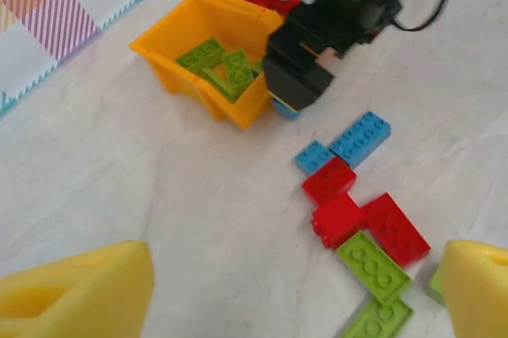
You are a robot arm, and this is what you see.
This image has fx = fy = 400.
[request] From the camera's view, to which side is the blue brick located at (366, 133) displaced from the gripper, right or left?
[reply] right
[request] Sweeping upward from the bottom border of the picture, would the blue brick located at (366, 133) be reached before the longer red block located at (392, 229)?
[reply] no
[request] On which side should I place a label so it sits over the blue brick located at (366, 133), right or left?
[reply] right
